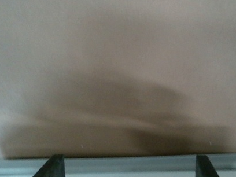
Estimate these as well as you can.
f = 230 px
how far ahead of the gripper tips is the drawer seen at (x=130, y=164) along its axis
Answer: 1.8 in
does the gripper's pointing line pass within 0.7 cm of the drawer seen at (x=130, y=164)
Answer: nope
